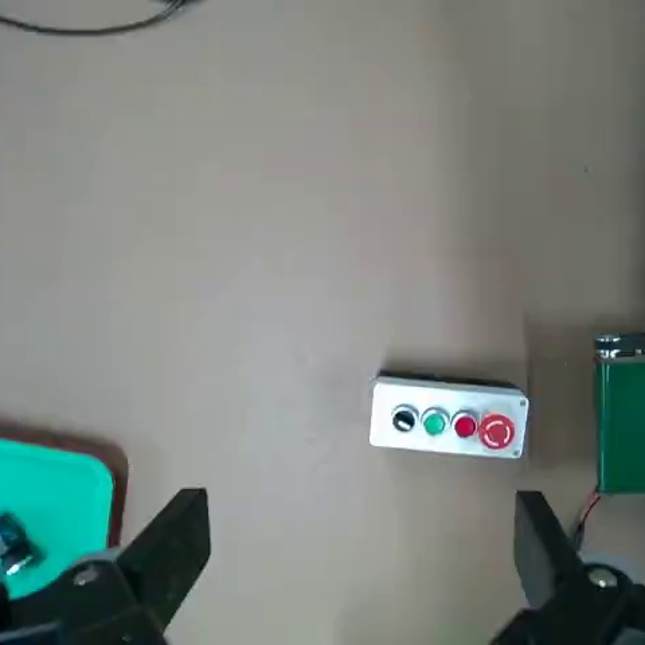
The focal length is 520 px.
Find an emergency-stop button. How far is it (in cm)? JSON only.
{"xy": [496, 429], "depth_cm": 55.5}
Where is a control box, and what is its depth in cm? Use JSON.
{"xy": [454, 417], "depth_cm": 56.6}
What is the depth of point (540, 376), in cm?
63.4
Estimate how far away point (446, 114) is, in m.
0.592
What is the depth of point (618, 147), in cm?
59.6
